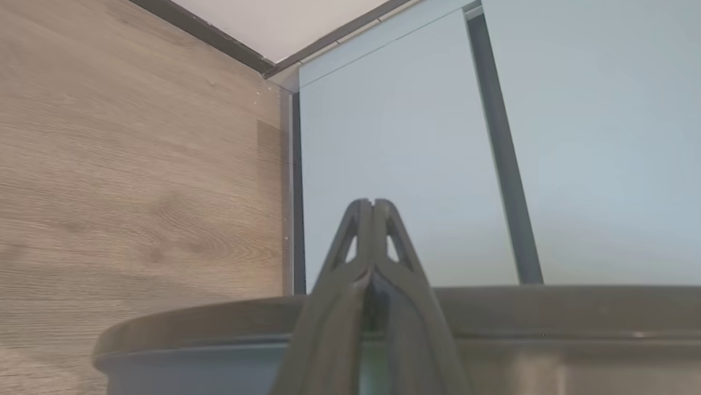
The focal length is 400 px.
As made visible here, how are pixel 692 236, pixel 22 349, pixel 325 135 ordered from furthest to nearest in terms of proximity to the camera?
pixel 325 135 → pixel 22 349 → pixel 692 236

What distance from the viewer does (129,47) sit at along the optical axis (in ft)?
2.220

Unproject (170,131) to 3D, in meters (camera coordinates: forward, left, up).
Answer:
(0.717, 0.319, 0.118)

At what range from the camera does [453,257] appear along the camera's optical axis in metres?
0.568

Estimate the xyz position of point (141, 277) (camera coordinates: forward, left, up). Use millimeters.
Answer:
(620, 310, -118)

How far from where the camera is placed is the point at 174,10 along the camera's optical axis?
2.475 feet

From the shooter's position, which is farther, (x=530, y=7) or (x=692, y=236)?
(x=530, y=7)

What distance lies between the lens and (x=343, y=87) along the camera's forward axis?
0.794 metres

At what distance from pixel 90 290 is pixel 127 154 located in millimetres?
209

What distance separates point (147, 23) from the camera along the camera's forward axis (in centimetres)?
70.8

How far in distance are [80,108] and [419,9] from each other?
582 millimetres

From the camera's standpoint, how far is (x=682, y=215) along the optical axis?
0.399 meters

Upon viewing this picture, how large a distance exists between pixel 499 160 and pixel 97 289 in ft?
1.923

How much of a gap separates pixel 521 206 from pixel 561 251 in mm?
78

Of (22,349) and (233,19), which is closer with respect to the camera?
(22,349)

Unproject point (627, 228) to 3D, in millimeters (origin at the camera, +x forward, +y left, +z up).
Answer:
(432, -320, -38)

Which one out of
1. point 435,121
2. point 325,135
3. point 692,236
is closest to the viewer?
point 692,236

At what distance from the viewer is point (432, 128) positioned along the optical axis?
2.081ft

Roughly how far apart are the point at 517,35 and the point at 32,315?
75.1 centimetres

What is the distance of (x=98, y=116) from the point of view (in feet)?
2.025

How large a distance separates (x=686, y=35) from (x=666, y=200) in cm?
20.6

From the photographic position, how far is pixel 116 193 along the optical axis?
616 mm

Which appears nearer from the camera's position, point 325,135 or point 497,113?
point 497,113
